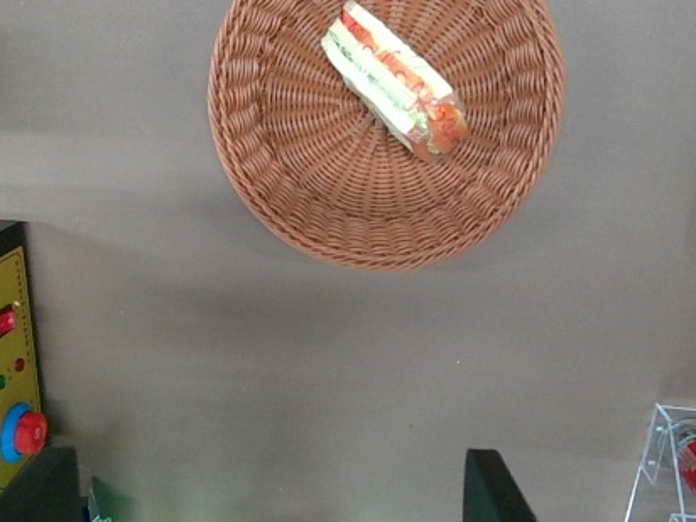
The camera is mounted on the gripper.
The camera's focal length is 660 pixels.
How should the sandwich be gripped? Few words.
Gently across its narrow width, without squeezing.
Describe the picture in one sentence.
A wrapped sandwich lies in a round woven basket on a grey surface, with part of a yellow panel with a red button at the left and a clear container at the lower right.
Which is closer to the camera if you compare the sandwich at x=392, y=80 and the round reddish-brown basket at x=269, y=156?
the sandwich
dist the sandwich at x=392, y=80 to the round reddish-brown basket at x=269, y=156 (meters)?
0.154 meters
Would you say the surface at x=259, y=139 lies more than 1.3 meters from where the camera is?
no
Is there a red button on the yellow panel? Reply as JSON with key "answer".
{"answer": "yes"}
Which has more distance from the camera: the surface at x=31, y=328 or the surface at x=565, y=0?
the surface at x=31, y=328
